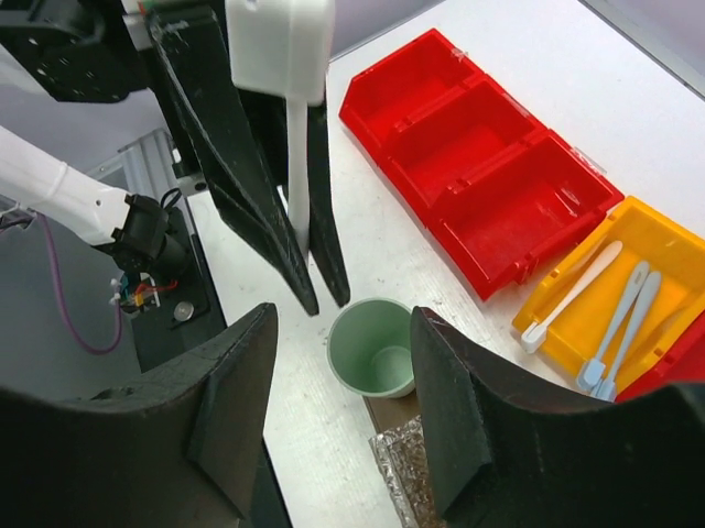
how far apart the spot at pixel 446,143 and the spot at pixel 375,414
I need it in cm.
38.4 centimeters
Could you estimate how far the spot at pixel 30,195 is from the camera (cm)?
44.3 centimeters
How far is the spot at pixel 644,328 from me, looking through this camera (cm)?
46.0 centimeters
The spot at pixel 446,143 and the spot at pixel 223,131: which of them is farther from the lens?
the spot at pixel 446,143
Of the two, the spot at pixel 84,252 and the spot at pixel 375,414, which is closest to the camera?
the spot at pixel 375,414
What's the depth to the spot at pixel 111,224 (cm)?
50.8 centimeters
